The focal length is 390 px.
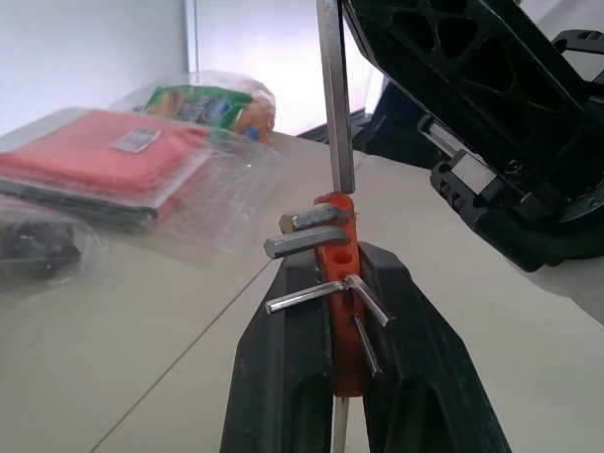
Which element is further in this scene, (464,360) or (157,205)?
(157,205)

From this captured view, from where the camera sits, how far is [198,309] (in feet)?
1.093

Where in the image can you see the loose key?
[331, 84]

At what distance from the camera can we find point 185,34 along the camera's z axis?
91.5 cm

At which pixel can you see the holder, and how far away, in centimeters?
(335, 281), 7.2 centimeters

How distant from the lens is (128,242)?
401 millimetres

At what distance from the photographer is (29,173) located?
1.306 ft

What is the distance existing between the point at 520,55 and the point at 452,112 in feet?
0.050

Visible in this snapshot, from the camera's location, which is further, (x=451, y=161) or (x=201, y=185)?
(x=201, y=185)

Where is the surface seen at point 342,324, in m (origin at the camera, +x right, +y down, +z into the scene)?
(0.007, 0.017, 0.070)

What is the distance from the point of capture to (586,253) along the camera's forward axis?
3.73 inches

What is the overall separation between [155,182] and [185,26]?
0.661m

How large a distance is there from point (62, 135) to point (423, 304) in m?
0.503

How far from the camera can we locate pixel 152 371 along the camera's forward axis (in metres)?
0.275

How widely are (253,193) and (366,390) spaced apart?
43.1 centimetres

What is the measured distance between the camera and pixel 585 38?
0.290 feet

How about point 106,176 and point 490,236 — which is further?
point 106,176

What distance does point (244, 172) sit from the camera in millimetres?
507

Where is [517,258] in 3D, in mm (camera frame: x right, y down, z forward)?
(57, 9, 104)
